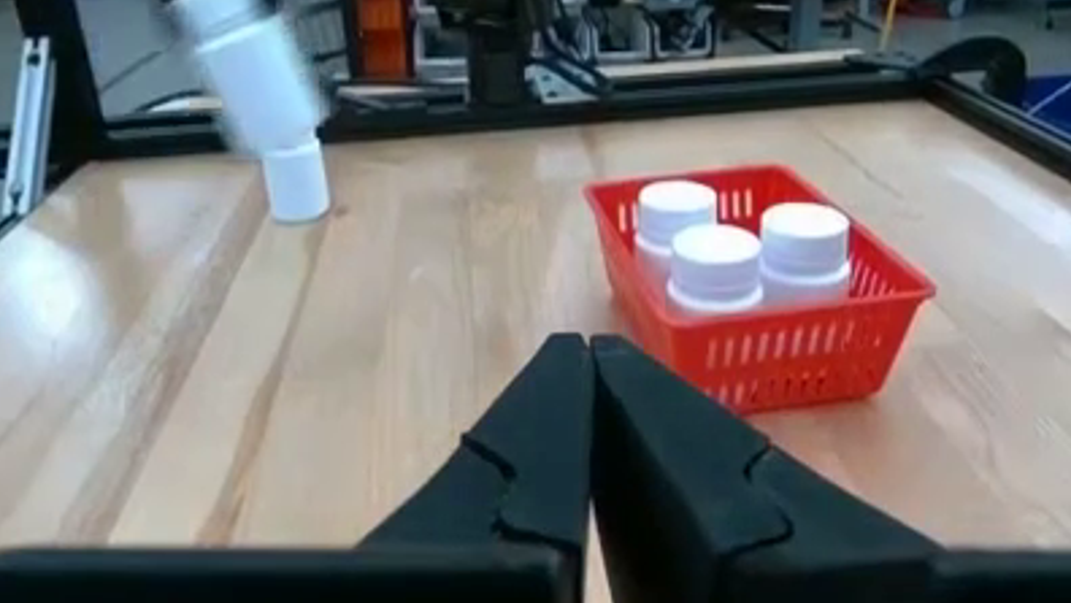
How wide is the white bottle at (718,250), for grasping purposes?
3.4 cm
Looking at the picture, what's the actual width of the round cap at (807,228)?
3.4 cm
